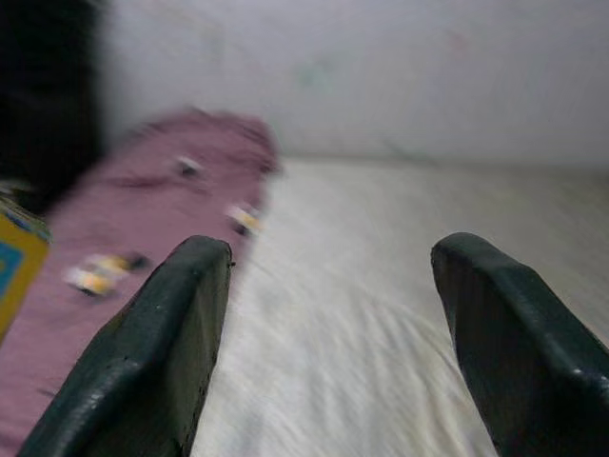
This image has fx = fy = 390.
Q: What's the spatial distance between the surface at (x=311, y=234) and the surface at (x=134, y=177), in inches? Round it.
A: 19
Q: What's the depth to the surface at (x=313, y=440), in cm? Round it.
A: 47
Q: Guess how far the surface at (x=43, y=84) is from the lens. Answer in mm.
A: 931
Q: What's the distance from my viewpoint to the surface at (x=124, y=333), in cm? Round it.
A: 6
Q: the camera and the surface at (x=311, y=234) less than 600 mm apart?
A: no
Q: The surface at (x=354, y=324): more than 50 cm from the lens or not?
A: yes
